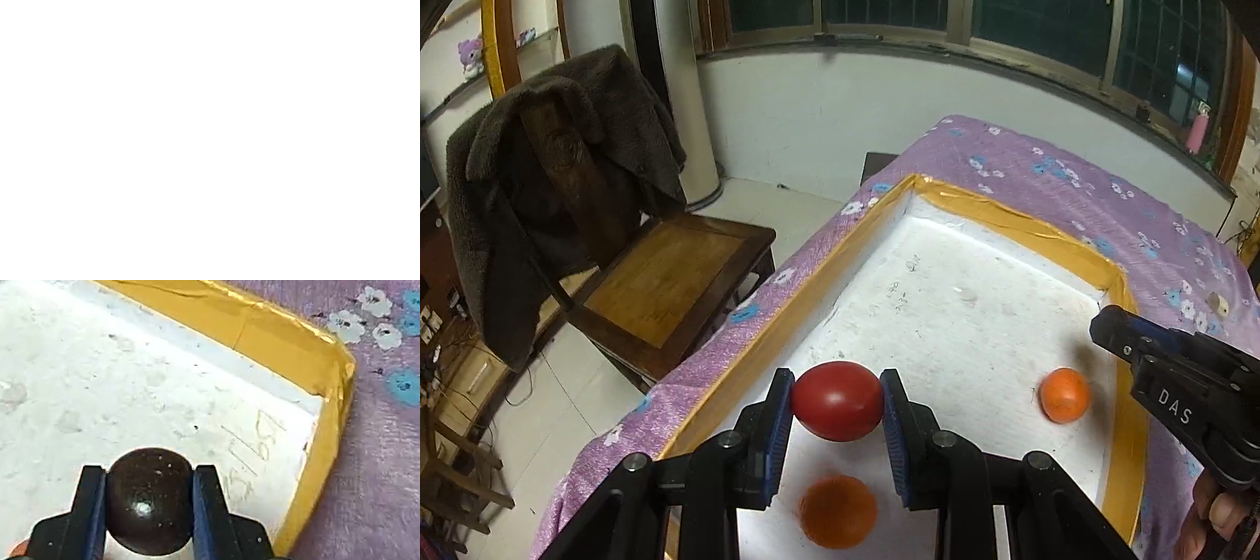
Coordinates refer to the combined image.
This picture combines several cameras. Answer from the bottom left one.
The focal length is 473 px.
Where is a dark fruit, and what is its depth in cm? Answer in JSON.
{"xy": [150, 499], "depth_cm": 10.5}
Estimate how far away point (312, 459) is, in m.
0.156
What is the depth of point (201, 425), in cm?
20.4
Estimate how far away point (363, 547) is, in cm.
15.9
